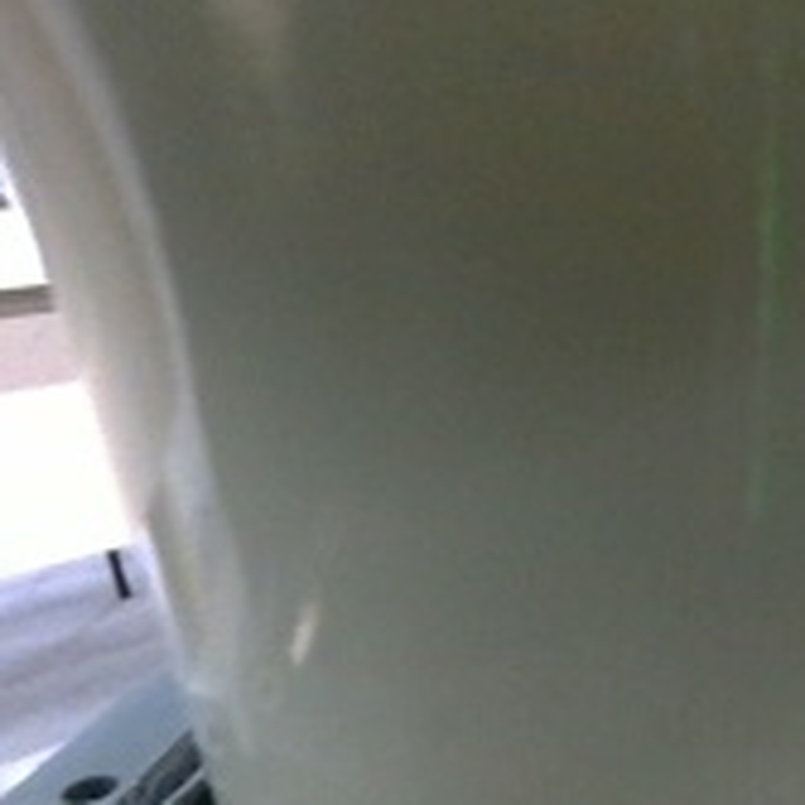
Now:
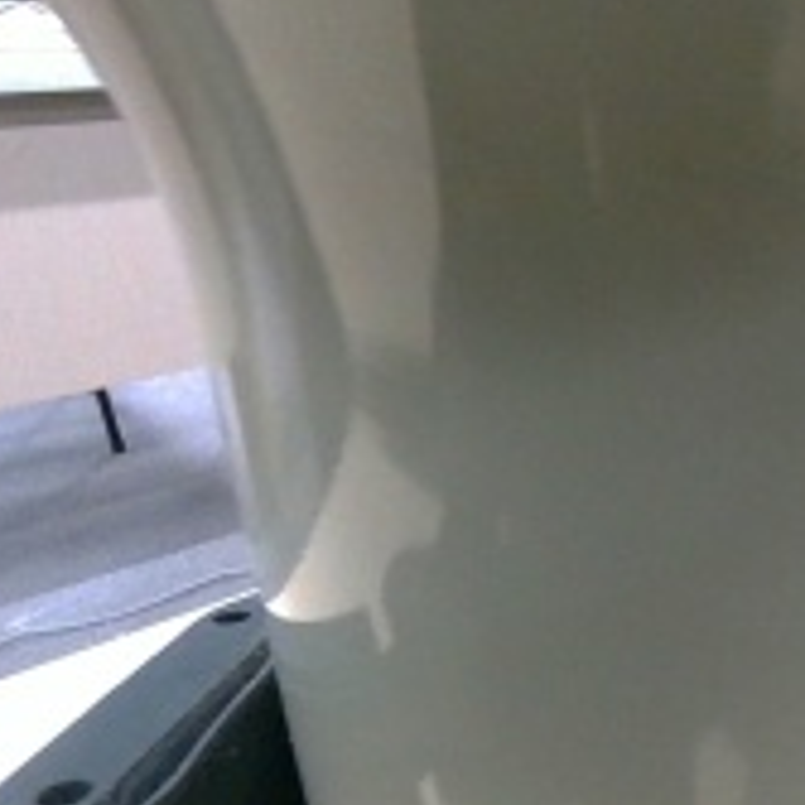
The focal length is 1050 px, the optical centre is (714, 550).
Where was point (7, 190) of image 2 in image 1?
[23, 371]
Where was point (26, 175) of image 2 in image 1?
[41, 356]
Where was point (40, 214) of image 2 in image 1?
[54, 391]
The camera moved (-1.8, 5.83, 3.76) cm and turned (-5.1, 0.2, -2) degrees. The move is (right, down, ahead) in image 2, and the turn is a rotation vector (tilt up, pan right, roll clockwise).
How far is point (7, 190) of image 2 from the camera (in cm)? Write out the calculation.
Match in image 1: (23, 371)
Lens distortion: too large to triangulate
Depth ≈ 123.2 cm
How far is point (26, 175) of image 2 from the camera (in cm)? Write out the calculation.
Match in image 1: (41, 356)
Lens distortion: small
With the camera's turn undone = (41, 356) rotated by (5.1, -0.2, 2) degrees = (30, 233)
Disparity in y = 233 − 175 = 58 px
Pixels from centre = 233 − 550 = -317 px
Depth = (focal length × move down − pixels from centre × move ahead) / disparity = (1050 × 5.83 − (-317) × 3.76) / 58 = (6121.5 − (-1191.92)) / 58 = 7313.42 / 58 = 126.1 cm
